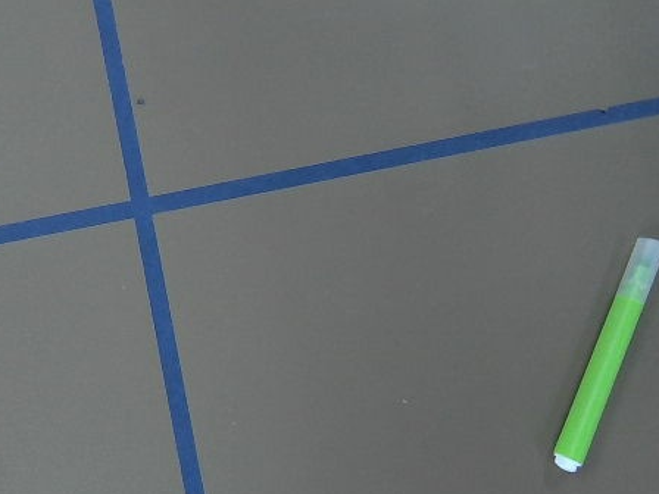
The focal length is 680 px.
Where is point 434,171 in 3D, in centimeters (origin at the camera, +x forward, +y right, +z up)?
(39.3, 6.0, 4.3)

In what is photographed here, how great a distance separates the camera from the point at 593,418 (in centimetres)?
37.4

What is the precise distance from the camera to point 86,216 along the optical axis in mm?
374

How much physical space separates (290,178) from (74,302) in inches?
5.46

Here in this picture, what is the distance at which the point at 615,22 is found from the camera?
0.411 meters

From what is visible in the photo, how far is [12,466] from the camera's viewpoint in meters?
0.359

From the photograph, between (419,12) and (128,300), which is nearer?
(128,300)

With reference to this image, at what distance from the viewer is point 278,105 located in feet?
1.277

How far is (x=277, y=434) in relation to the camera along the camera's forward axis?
0.372 m

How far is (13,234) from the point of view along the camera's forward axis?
37.0cm

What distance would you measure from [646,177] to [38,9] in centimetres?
36.1

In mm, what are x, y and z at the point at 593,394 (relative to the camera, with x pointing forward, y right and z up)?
(375, 142, -80)

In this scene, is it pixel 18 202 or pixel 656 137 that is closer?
pixel 18 202

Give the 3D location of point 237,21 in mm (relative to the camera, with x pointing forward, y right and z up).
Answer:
(392, -53, 130)

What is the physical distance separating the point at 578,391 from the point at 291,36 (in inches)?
10.05

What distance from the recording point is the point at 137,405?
0.367 meters

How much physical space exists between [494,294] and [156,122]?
0.702 ft

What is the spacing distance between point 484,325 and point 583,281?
62 mm

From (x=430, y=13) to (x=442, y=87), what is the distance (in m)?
0.044

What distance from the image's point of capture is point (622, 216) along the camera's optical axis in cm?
40.0

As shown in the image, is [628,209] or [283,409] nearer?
[283,409]
